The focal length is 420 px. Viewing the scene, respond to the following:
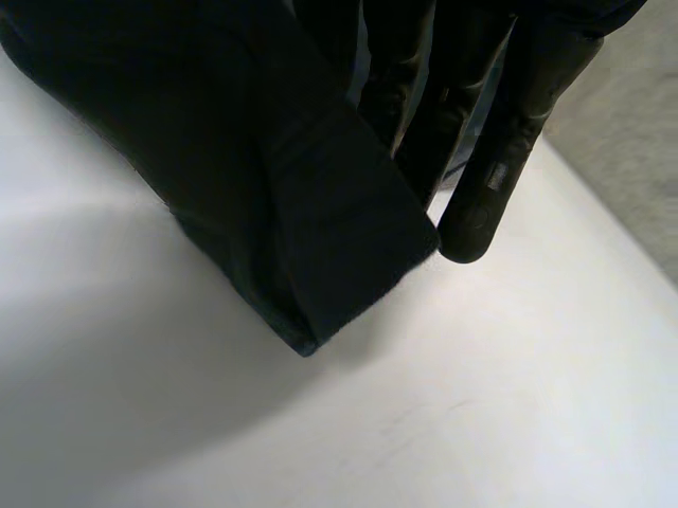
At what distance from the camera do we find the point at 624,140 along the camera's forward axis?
0.545 m

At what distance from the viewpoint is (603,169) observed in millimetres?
565

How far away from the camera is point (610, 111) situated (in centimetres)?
55.2

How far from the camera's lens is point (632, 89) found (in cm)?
53.2

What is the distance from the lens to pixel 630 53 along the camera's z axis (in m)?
0.529

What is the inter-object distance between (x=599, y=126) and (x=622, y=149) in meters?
0.044

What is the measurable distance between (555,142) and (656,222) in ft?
0.553

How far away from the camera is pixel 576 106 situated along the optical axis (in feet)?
1.896

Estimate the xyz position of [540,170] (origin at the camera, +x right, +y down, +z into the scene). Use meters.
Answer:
(0.262, -0.101, 0.528)

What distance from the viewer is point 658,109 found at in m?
0.517

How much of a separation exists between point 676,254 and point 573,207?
0.149 meters

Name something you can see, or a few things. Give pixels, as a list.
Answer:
- shorts (266, 180)
- table (478, 402)

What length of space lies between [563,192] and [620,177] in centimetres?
10.1

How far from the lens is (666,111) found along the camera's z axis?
512 mm

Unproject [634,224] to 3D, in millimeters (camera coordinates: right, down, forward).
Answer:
(397, -34, 549)
